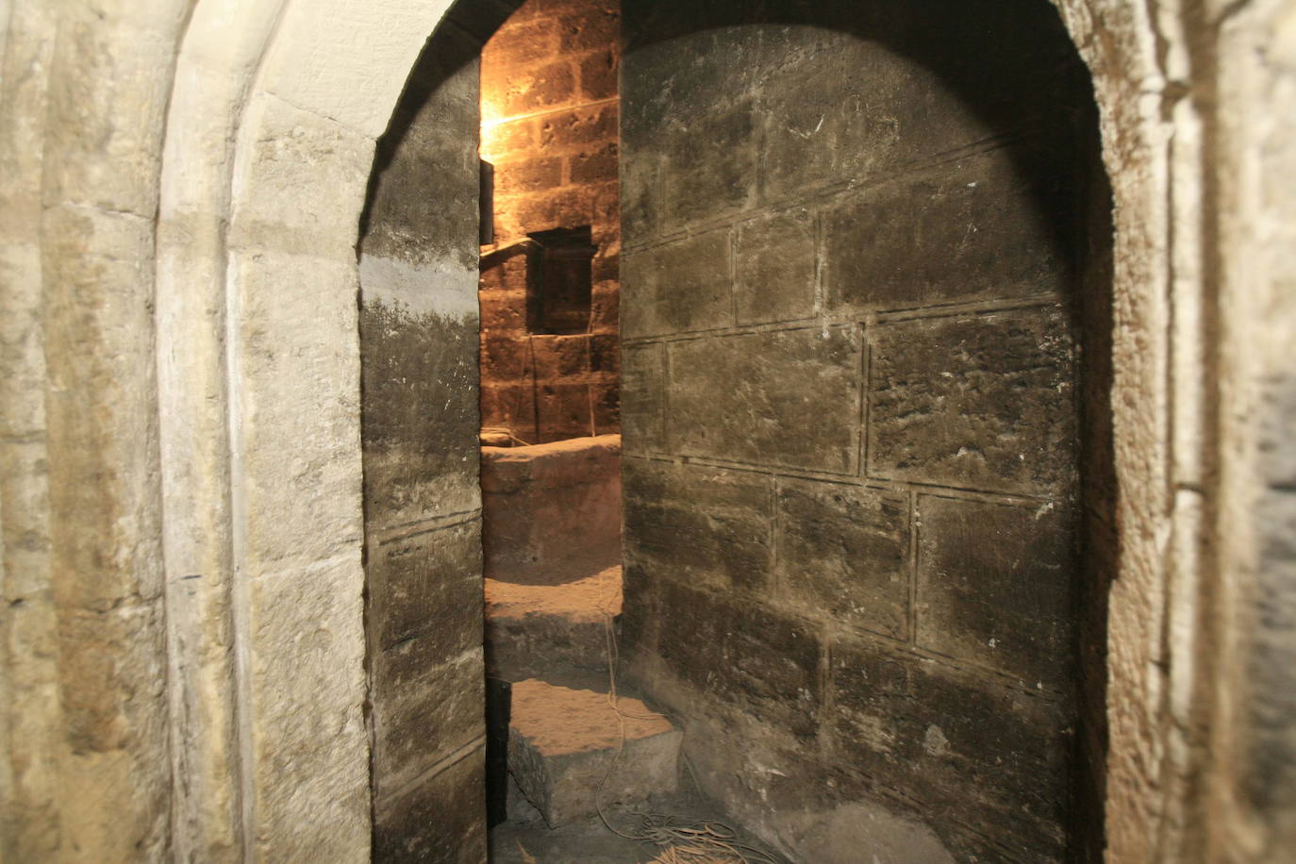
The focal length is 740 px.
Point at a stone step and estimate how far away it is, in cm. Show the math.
Position in the image: (588, 752)
Edge pixels: (508, 735), (678, 770)
Apparent span = √((678 − 508)² + (770 − 735)²) = 174 px
Actual span ≈ 46.7 cm
Distance = focal length × actual span ÷ apparent span = 740 × 46.7 ÷ 174 = 198.6 cm
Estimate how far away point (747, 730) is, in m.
1.911
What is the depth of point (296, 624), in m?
1.011
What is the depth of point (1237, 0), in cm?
61.3
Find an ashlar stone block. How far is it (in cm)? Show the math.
Position in the image: (943, 240)
Edge pixels: (827, 256), (1055, 224)
Apparent span = √((1055 − 827)² + (256 − 224)²) = 230 px
Actual span ≈ 46.3 cm
Distance = focal length × actual span ÷ apparent span = 740 × 46.3 ÷ 230 = 149.0 cm
